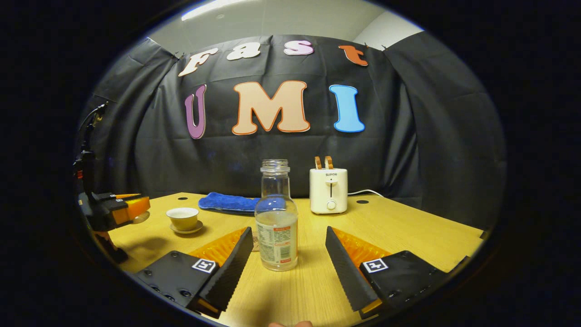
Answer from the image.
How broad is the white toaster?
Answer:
0.133 m.
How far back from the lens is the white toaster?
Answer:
0.472 m.
